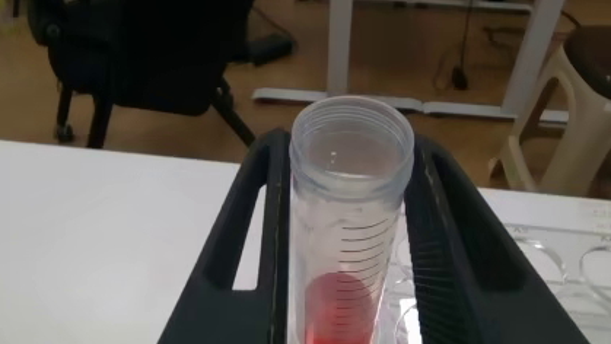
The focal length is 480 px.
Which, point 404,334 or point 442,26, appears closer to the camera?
point 404,334

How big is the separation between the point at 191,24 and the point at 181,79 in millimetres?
115

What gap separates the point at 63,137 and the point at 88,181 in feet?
4.294

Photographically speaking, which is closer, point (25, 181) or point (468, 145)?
point (25, 181)

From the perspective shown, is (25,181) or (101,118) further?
(101,118)

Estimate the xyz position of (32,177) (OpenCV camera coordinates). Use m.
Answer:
(-0.190, 0.004, 0.329)

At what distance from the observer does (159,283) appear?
26.4 centimetres

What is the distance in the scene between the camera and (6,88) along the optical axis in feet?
5.736

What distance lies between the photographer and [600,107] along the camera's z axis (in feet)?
3.023

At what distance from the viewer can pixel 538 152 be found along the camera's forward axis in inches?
53.96

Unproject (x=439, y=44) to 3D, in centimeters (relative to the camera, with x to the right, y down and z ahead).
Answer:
(57.1, -54.2, 199.6)

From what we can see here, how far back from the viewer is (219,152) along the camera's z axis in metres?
1.472

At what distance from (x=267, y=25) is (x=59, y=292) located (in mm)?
1995

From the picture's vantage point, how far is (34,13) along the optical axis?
89.0 cm

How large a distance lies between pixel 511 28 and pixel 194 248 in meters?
2.180

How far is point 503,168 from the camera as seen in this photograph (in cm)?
137.2

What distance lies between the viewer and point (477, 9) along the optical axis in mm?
2264

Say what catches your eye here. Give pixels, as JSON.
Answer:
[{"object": "tube", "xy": [347, 251]}]
